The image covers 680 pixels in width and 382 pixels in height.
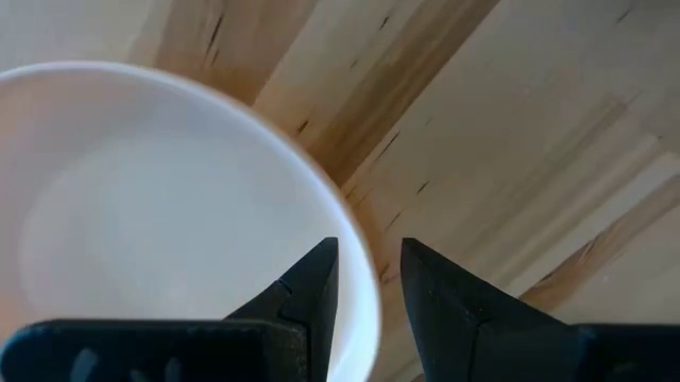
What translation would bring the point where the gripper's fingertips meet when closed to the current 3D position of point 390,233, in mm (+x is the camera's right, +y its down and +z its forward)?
(9, -3, 30)

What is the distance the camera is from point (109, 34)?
4.65 inches

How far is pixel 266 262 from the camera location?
14.9 centimetres

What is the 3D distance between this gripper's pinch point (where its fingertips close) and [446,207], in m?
0.04

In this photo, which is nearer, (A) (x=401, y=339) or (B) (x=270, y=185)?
(B) (x=270, y=185)

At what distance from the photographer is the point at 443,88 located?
117 millimetres

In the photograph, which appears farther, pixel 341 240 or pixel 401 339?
pixel 401 339

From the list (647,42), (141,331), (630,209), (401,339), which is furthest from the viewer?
(401,339)

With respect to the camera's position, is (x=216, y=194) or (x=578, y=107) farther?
(x=216, y=194)

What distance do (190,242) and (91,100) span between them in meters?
0.07

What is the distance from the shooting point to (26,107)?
0.12 metres

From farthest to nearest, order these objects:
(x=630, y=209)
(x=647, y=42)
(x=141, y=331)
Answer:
(x=630, y=209), (x=647, y=42), (x=141, y=331)

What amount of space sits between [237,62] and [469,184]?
0.311 ft

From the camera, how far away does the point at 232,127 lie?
124 mm

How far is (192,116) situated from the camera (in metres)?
0.12

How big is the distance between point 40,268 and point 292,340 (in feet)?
0.58

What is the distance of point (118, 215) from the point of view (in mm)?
146

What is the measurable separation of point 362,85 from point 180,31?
0.07 meters

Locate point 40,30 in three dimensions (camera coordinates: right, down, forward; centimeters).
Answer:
(-10.5, -5.7, 11.9)

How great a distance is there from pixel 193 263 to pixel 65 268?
6.4cm

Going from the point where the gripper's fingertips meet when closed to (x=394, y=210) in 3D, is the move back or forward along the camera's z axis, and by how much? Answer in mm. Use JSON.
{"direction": "forward", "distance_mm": 26}

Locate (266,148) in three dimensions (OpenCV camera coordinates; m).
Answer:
(-0.028, -0.017, 0.125)

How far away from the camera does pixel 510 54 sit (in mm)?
112

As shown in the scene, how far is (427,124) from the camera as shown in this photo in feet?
0.40

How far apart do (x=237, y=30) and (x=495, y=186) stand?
0.353 feet

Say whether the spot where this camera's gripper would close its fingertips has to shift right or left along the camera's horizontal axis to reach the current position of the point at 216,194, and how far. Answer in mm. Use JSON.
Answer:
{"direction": "left", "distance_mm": 61}

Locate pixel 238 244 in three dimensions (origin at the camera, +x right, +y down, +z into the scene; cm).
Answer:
(-4.4, 2.2, 14.7)
